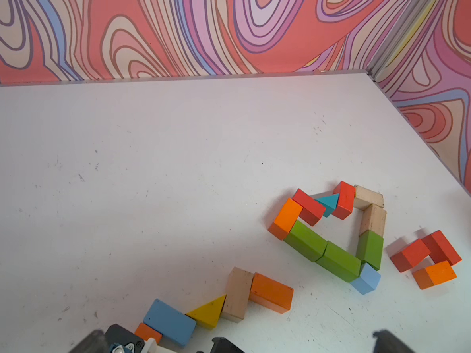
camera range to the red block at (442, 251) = 48.8 centimetres.
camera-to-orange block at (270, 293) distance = 36.8 centimetres.
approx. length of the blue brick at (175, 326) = 5.8 centimetres.
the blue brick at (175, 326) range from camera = 32.0 centimetres.
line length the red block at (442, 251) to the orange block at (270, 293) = 35.2 centimetres.
